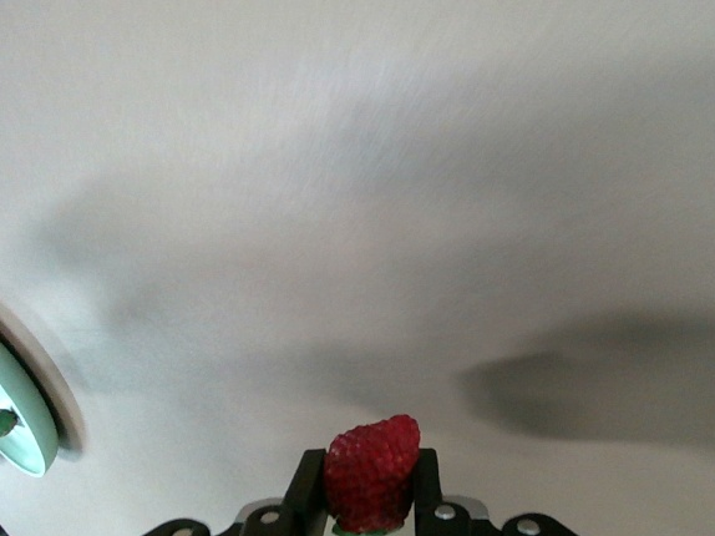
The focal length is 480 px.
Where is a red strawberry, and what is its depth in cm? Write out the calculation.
Pixel: (369, 461)
Edge pixels: (371, 424), (371, 531)
Size in pixels = 531 - 424 = 107 px
True size ≈ 3.0 cm
Depth = focal length · true size / size in pixels = 480 · 3.0 / 107 = 13.5 cm
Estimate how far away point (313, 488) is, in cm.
13.6
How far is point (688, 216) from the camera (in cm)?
12.3
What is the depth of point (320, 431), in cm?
24.7
